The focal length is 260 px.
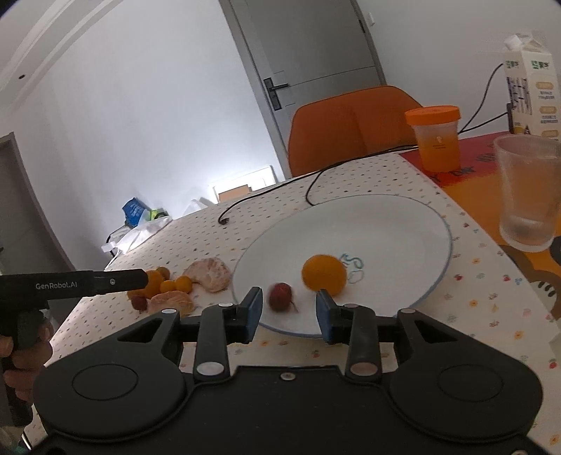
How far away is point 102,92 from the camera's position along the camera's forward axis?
4.779 feet

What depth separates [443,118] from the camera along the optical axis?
0.332 m

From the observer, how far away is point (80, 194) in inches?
72.75

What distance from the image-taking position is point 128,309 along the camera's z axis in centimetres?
32.8

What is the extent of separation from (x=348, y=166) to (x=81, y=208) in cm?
249.6

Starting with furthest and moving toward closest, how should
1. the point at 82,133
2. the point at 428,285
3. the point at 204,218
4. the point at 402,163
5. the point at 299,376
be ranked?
the point at 82,133 > the point at 204,218 > the point at 402,163 > the point at 428,285 > the point at 299,376

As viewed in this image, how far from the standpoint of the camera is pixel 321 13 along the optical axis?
1.281 m

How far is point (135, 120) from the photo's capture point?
1600 millimetres

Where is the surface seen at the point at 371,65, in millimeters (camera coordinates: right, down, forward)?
(563, -1119, 1443)

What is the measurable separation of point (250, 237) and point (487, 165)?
43.4 cm

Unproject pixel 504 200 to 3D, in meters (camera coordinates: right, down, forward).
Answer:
(0.210, -0.031, 0.189)

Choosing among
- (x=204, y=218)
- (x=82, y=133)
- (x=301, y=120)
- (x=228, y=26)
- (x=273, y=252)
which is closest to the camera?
(x=273, y=252)

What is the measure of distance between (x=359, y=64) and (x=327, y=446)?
1.883 metres

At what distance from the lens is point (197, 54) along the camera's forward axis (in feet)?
4.617

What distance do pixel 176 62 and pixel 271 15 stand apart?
73.1 centimetres

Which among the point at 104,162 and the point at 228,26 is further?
the point at 104,162

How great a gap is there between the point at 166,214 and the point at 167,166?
0.391 m

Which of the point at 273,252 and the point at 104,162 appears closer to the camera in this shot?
the point at 273,252

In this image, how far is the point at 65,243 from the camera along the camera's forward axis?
2.083 meters

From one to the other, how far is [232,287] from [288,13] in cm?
183.7

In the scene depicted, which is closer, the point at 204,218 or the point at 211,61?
the point at 204,218

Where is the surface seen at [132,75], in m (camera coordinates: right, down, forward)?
(-1.159, -1.161, 1.430)

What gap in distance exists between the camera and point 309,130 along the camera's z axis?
741 mm
